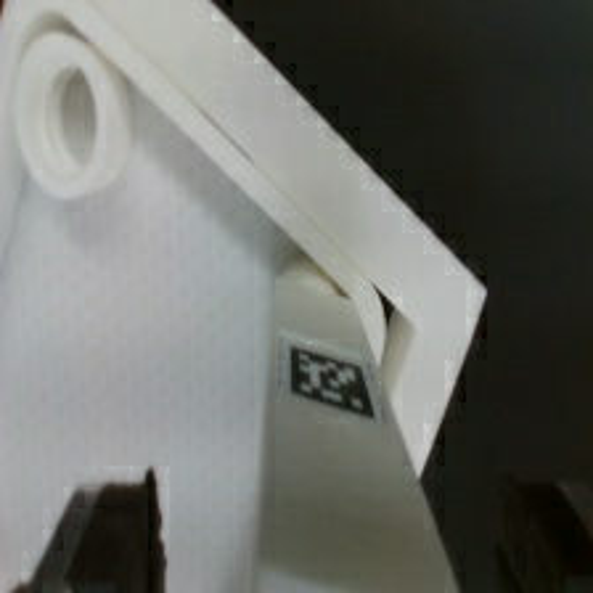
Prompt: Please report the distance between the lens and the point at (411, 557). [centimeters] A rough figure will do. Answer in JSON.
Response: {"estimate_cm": 7}

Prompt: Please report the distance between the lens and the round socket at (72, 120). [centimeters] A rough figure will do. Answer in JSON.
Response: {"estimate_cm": 17}

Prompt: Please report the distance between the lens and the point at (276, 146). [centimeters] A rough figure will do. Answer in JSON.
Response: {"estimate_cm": 15}

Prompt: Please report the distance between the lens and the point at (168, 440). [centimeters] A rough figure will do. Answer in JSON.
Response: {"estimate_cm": 19}

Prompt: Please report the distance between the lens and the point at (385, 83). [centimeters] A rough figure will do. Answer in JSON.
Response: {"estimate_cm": 18}

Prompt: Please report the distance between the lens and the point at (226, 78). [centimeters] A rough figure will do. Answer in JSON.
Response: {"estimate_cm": 15}

